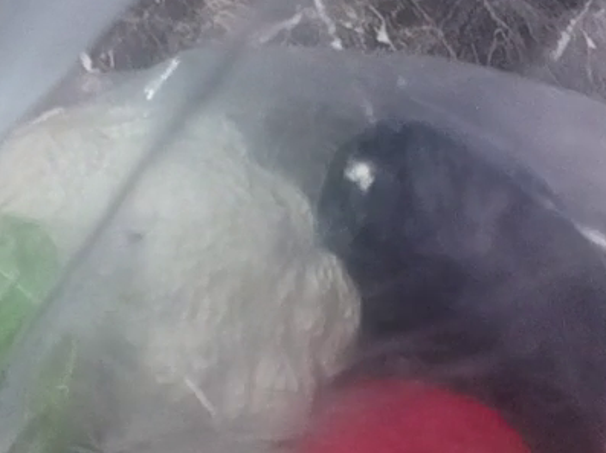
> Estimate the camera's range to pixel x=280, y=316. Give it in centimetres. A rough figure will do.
18 centimetres
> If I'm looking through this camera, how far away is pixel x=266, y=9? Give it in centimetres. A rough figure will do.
23 centimetres
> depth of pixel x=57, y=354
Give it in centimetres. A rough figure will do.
16 centimetres
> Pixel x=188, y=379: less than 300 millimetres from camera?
Yes
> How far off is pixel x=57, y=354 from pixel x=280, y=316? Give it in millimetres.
79 millimetres
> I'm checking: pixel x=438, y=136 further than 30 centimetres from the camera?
No
